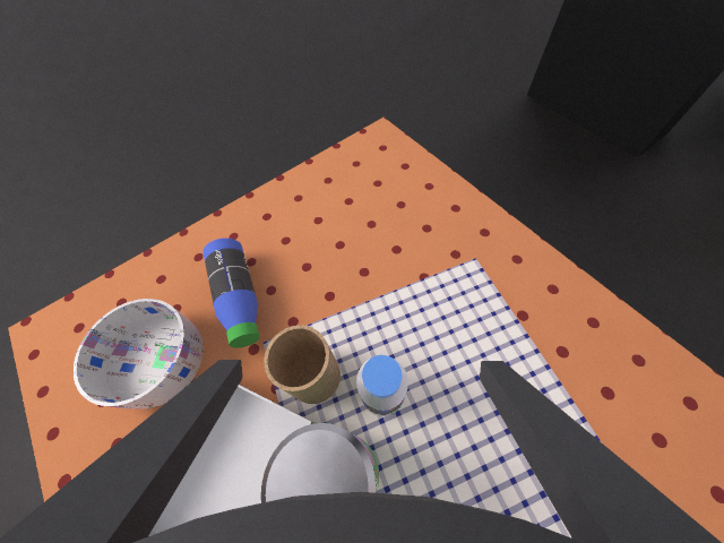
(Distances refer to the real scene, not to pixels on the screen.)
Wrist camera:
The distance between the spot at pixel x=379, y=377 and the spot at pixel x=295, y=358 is 4.6 inches.
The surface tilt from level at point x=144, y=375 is 0°.
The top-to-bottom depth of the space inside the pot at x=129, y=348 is 1.4 inches.
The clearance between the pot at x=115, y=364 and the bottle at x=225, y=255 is 1.0 inches.
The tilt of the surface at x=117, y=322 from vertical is 2°.
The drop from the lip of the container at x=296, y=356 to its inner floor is 2.8 inches.
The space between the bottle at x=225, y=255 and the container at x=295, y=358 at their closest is 1.6 inches.
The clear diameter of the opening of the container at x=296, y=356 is 1.9 inches.
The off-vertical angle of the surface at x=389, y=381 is 90°.
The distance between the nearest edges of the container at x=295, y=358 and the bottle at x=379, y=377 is 0.9 inches.
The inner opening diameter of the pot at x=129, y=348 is 3.8 inches.
